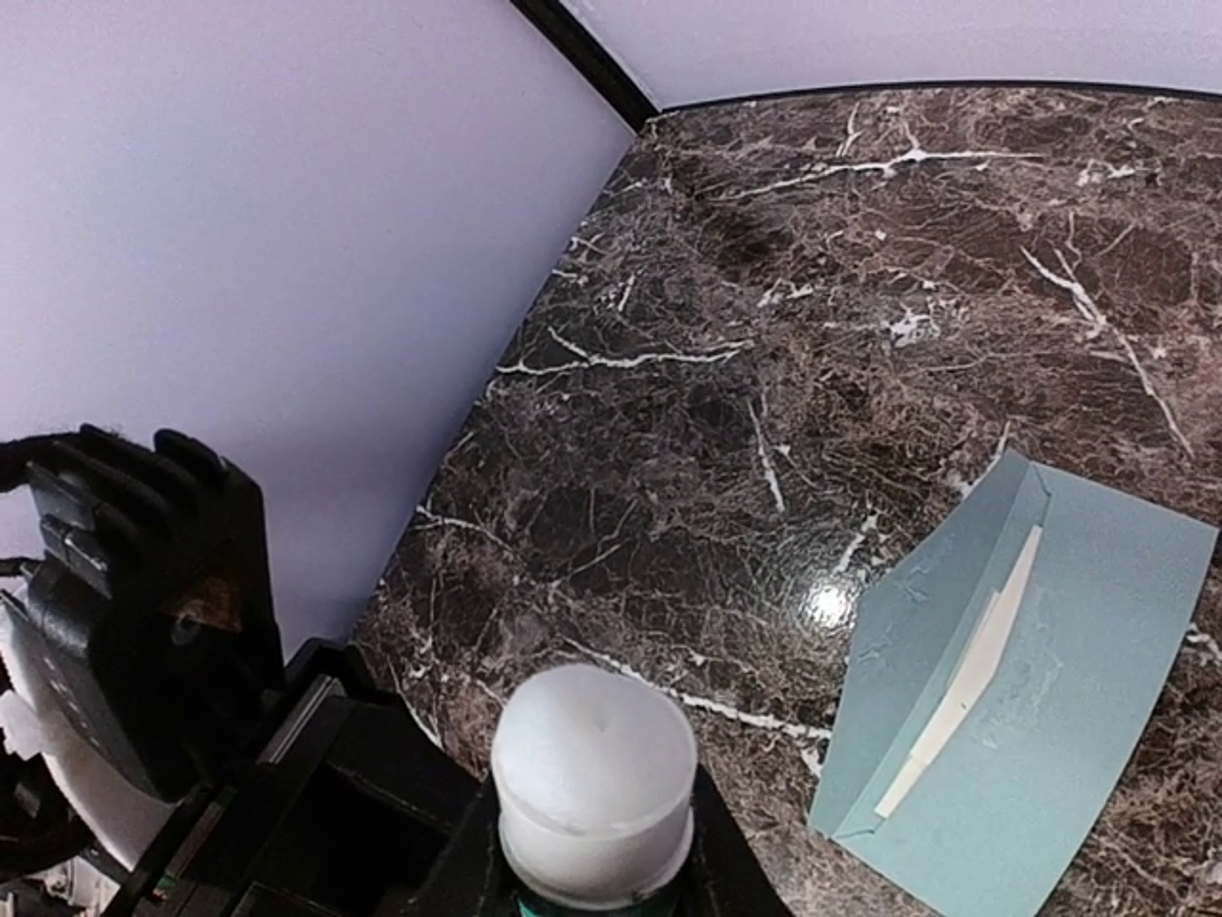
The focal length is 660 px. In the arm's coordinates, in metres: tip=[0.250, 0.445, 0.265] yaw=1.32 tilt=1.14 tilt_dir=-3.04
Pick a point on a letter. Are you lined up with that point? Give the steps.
Letter: pixel (969, 669)
Going straight down, the gripper lands at: (913, 793)
Error right in the image: about 0.038 m
Error up in the image: about 0.055 m
Image right, in the arm's axes = (cos(yaw), sin(yaw)) = (cos(1.32), sin(1.32)) = (0.248, 0.969)
Image up, in the arm's axes = (-sin(yaw), cos(yaw)) = (-0.969, 0.248)
Move = error right * image right + error up * image up = 0.038 * (0.248, 0.969) + 0.055 * (-0.969, 0.248) = (-0.044, 0.050) m
New position = tip + move = (0.250, 0.445) + (-0.044, 0.050) = (0.206, 0.495) m
Length of the move = sqrt((-0.044)^2 + 0.050^2) = 0.067 m
Lined up (within 0.02 m)? 0.067 >= 0.02, so no
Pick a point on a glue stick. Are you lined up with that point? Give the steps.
Glue stick: pixel (592, 765)
Going straight down, the gripper lands at: (913, 793)
Error right in the image: about 0.026 m (measured parallel to the ground, though from here the point appears left of the landing spot)
Error up in the image: about 0.000 m
Image right, in the arm's axes = (cos(yaw), sin(yaw)) = (cos(1.32), sin(1.32)) = (0.248, 0.969)
Image up, in the arm's axes = (-sin(yaw), cos(yaw)) = (-0.969, 0.248)
Move = error right * image right + error up * image up = 0.026 * (0.248, 0.969) + 0.000 * (-0.969, 0.248) = (0.006, 0.025) m
New position = tip + move = (0.250, 0.445) + (0.006, 0.025) = (0.256, 0.470) m
Length of the move = sqrt(0.006^2 + 0.025^2) = 0.026 m
Lined up (within 0.02 m)? 0.026 >= 0.02, so no
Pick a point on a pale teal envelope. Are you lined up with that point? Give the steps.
Pale teal envelope: pixel (1051, 719)
Going straight down, the gripper lands at: (913, 793)
Error right in the image: about 0.072 m
Error up in the image: about 0.020 m
Image right, in the arm's axes = (cos(yaw), sin(yaw)) = (cos(1.32), sin(1.32)) = (0.248, 0.969)
Image up, in the arm's axes = (-sin(yaw), cos(yaw)) = (-0.969, 0.248)
Move = error right * image right + error up * image up = 0.072 * (0.248, 0.969) + 0.020 * (-0.969, 0.248) = (-0.002, 0.075) m
New position = tip + move = (0.250, 0.445) + (-0.002, 0.075) = (0.248, 0.520) m
Length of the move = sqrt((-0.002)^2 + 0.075^2) = 0.075 m
Lined up (within 0.02 m)? 0.075 >= 0.02, so no
